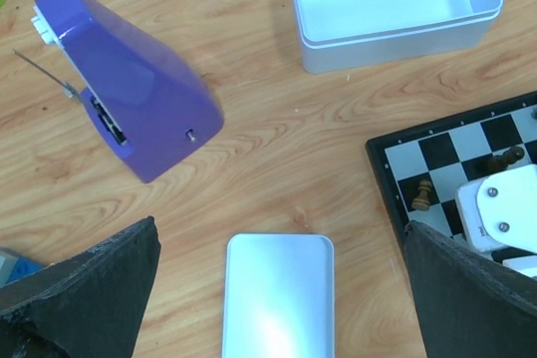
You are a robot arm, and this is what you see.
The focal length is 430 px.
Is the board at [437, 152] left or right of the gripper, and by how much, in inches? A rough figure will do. 6 inches right
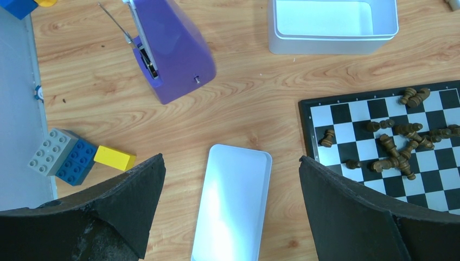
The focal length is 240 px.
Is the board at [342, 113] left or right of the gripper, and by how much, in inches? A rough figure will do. 7 inches right
